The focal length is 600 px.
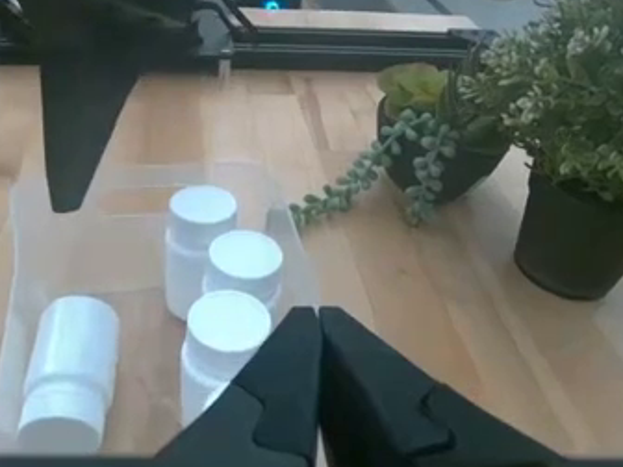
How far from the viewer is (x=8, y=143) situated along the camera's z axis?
18.17 inches

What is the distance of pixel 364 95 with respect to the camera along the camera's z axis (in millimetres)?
616

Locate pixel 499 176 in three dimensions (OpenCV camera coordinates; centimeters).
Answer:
(15.6, -4.7, 51.6)

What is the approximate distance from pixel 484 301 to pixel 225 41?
0.387 meters

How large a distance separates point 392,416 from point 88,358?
0.226m

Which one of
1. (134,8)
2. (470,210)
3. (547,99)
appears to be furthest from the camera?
(470,210)

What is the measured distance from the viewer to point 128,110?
0.532 m

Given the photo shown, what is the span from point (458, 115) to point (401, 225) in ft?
0.289

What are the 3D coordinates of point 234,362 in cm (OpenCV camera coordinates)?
(-3.1, 5.1, 23.2)

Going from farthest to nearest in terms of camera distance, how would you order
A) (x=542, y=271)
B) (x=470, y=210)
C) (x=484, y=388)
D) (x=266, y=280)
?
(x=470, y=210), (x=542, y=271), (x=484, y=388), (x=266, y=280)

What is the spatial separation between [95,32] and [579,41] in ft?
0.710

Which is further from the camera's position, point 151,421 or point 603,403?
point 603,403

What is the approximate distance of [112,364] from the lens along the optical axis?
10.86 inches

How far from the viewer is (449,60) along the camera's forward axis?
26.88 inches

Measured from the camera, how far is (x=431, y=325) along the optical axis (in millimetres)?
364

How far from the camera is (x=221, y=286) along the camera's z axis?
26.7 cm

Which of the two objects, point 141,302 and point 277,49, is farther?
point 277,49

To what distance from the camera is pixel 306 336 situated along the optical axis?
3.64 inches

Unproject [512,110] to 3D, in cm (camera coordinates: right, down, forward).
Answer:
(10.4, -6.4, 32.2)

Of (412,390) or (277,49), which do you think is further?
(277,49)

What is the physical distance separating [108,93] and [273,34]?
50.6 cm

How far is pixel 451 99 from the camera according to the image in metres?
0.405

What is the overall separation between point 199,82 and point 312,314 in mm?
531
